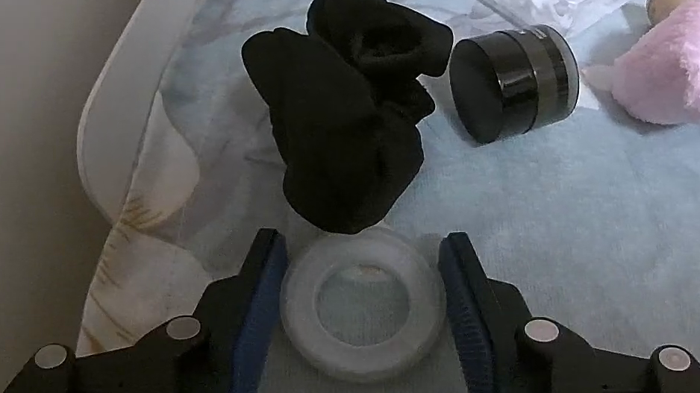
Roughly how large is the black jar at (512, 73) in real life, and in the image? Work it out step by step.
True span ≈ 3.4 cm
Edge pixels: (500, 31), (529, 131)
Span in the image = √((529 − 500)² + (131 − 31)²) = 104 px
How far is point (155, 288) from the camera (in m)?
0.123
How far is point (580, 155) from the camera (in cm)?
16.1
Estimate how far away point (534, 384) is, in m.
0.068
